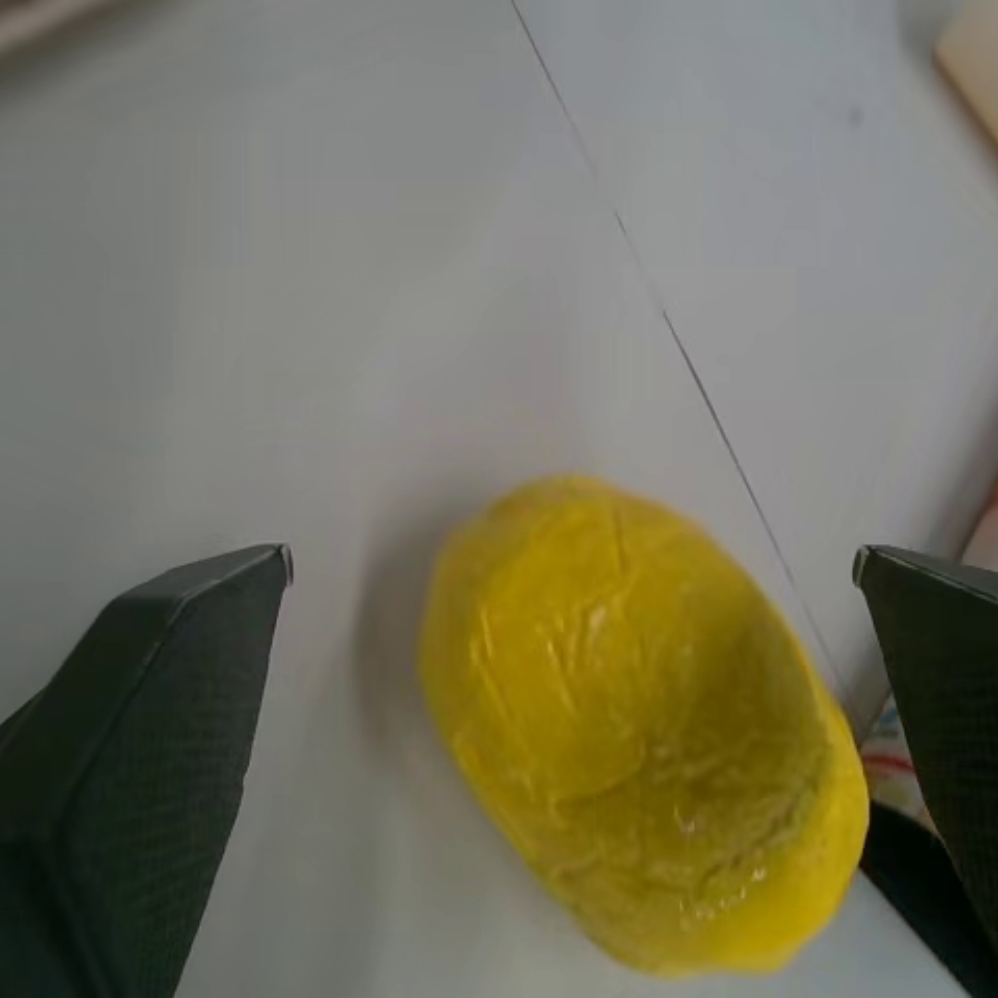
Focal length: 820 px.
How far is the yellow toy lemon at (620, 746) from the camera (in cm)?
10.3
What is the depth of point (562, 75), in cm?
19.2
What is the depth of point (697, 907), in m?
0.09
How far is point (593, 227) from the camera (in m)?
0.18
